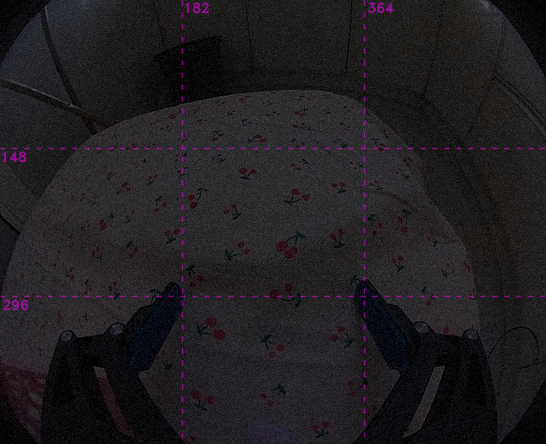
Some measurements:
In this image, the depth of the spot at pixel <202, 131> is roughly 0.199 m.
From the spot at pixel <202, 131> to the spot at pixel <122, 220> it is 0.123 m.
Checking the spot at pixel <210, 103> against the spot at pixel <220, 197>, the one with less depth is the spot at pixel <220, 197>.
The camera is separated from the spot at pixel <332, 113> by 0.207 m.
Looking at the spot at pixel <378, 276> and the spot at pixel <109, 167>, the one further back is the spot at pixel <109, 167>.
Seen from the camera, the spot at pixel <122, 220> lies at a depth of 0.147 m.
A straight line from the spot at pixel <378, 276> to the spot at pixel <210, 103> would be 0.273 m long.
